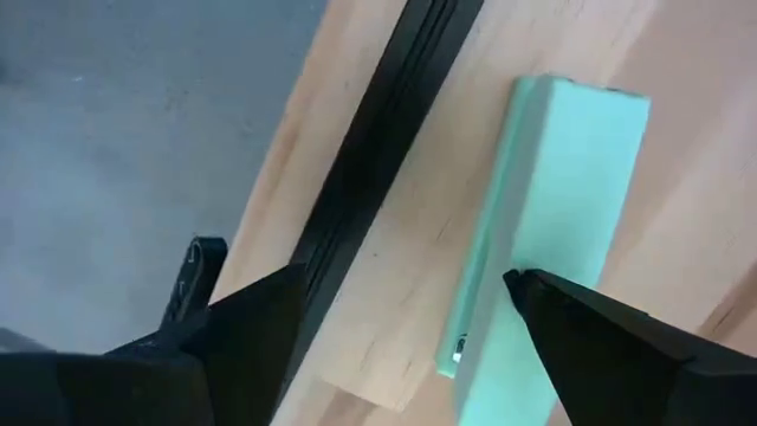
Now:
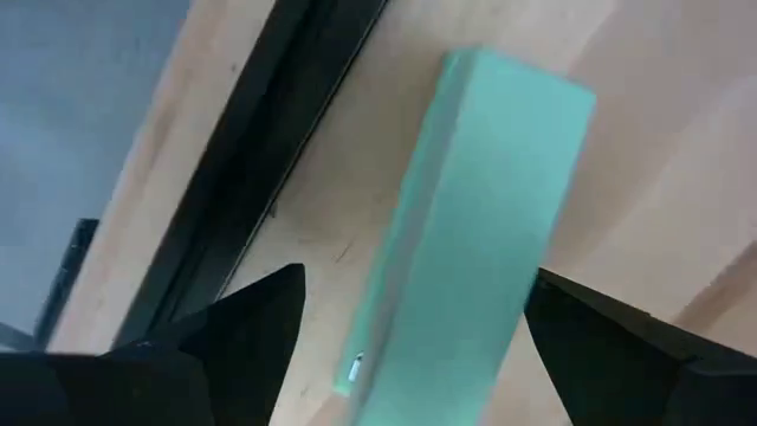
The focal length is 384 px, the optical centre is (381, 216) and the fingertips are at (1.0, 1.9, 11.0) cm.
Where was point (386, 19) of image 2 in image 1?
[458, 58]
